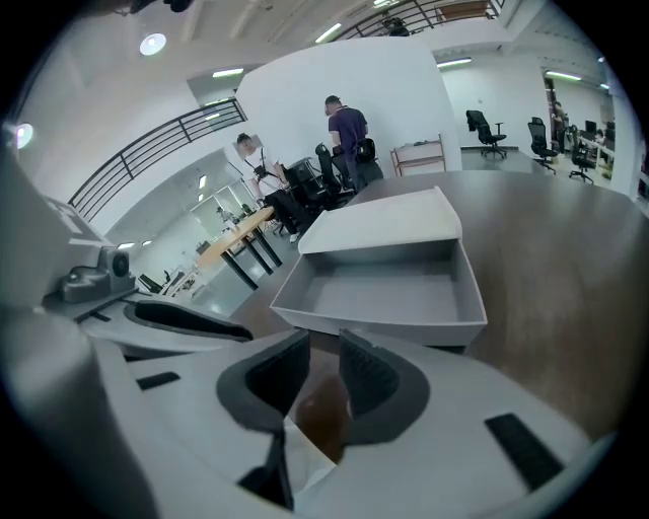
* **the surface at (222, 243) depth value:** 1.24m.
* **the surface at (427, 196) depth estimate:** 0.22m.
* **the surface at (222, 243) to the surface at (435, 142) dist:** 2.80m.
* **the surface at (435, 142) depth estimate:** 1.48m.
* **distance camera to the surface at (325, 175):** 2.39m.
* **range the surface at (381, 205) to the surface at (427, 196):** 0.08m.
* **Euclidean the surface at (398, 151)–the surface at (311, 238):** 2.45m.
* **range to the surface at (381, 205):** 0.27m.
